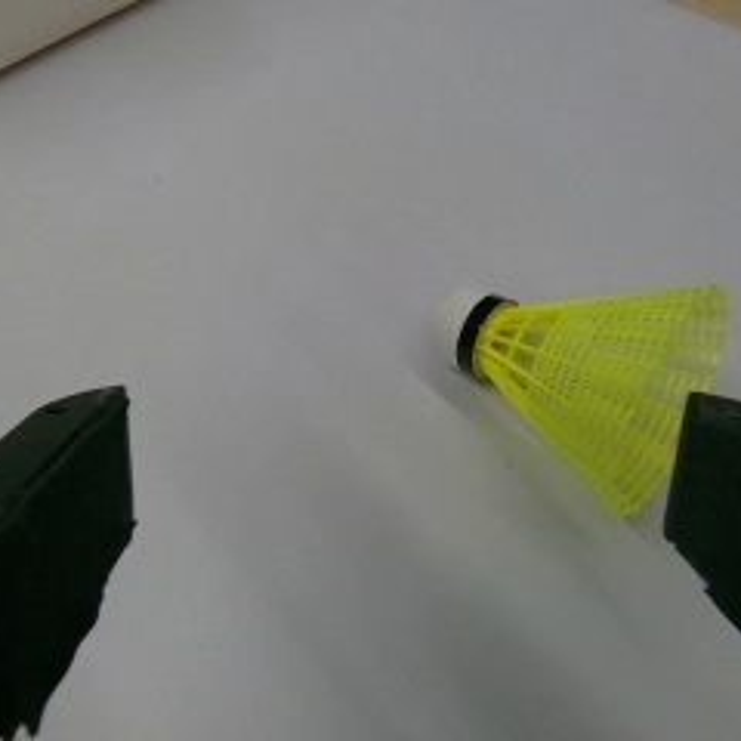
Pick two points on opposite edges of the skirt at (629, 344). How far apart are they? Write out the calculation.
Actual span: about 5.2 cm
Endpoints: (541, 436), (685, 288)
Span in the image = sqrt((685 - 541)^2 + (436 - 288)^2) = 206 px
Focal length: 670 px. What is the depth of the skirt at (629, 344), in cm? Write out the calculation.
Distance = focal length * actual span / span in the image = 670 * 5.2 / 206 = 16.9 cm
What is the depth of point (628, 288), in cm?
23.0
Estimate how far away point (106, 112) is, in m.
0.316
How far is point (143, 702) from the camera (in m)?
0.175
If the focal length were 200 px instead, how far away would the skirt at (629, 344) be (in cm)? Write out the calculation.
Distance = focal length * actual span / span in the image = 200 * 5.2 / 206 = 5.0 cm
